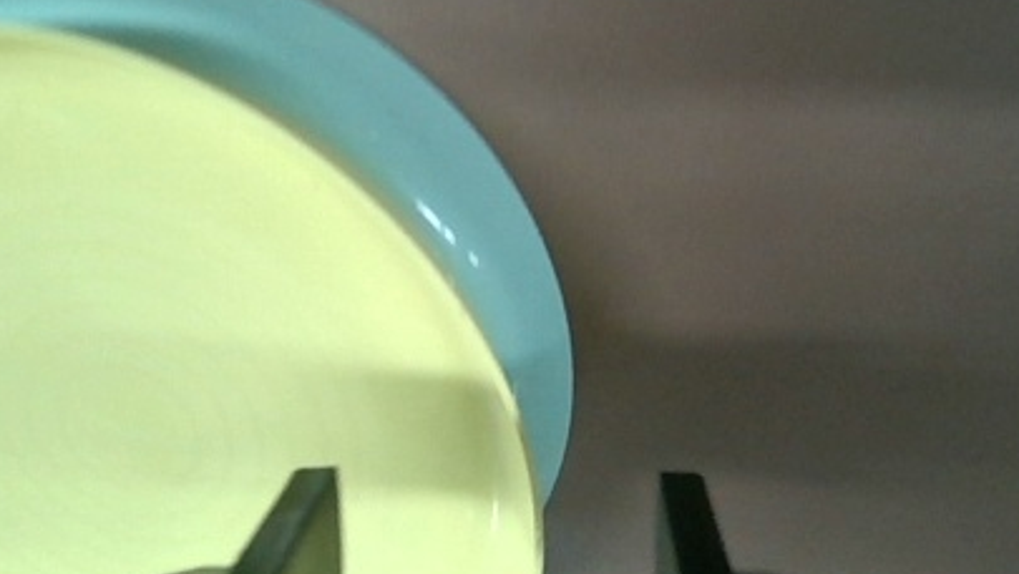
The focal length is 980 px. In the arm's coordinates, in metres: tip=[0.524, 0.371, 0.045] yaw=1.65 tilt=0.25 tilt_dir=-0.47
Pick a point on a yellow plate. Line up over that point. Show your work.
Yellow plate: pixel (74, 300)
Going straight down, the gripper lands at: (529, 441)
Error right in the image ~ -0.096 m
Error up in the image ~ 0.022 m
Image right, in the arm's axes = (cos(yaw), sin(yaw)) = (cos(1.65), sin(1.65)) = (-0.079, 0.997)
Image up, in the arm's axes = (-sin(yaw), cos(yaw)) = (-0.997, -0.079)
Move = error right * image right + error up * image up = -0.096 * (-0.079, 0.997) + 0.022 * (-0.997, -0.079) = (-0.014, -0.097) m
New position = tip + move = (0.524, 0.371) + (-0.014, -0.097) = (0.510, 0.274) m
Length of the move = sqrt((-0.014)**2 + (-0.097)**2) = 0.098 m
Lined up before the move (within 0.02 m)? 0.098 >= 0.02, so no
